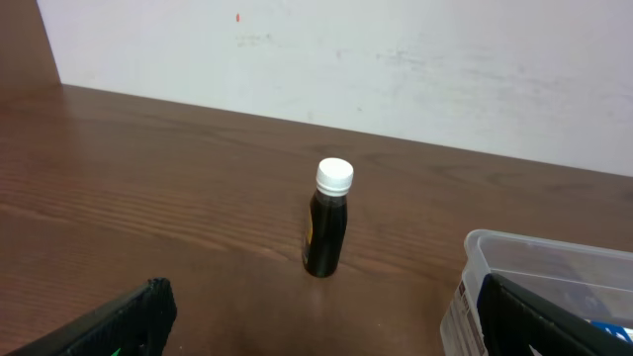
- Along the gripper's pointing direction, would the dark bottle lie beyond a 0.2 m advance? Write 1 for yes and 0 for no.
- 0
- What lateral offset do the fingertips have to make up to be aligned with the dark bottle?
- right by 0.009 m
